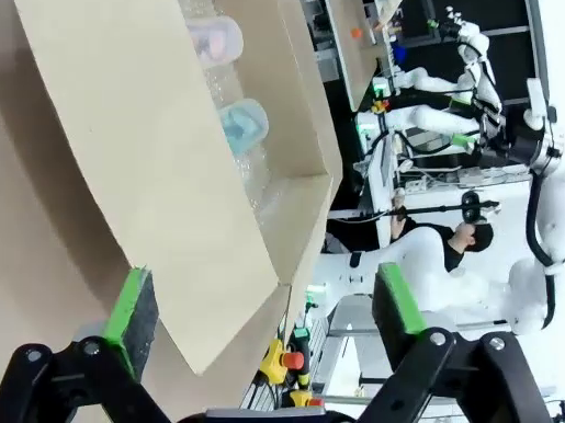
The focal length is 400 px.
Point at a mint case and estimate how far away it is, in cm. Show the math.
Pixel: (244, 126)
Edges: (234, 103), (255, 145)
Apparent size = sqrt((255 - 234)^2 + (145 - 103)^2) = 47 px
True size ≈ 6.4 cm
Depth = focal length * true size / apparent size = 400 * 6.4 / 47 = 54.5 cm
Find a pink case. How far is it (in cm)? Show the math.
Pixel: (214, 37)
Edges: (211, 17), (223, 64)
Apparent size = sqrt((223 - 211)^2 + (64 - 17)^2) = 49 px
True size ≈ 6.1 cm
Depth = focal length * true size / apparent size = 400 * 6.1 / 49 = 49.8 cm
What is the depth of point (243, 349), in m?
0.49
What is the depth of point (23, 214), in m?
0.25
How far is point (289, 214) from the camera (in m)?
0.51
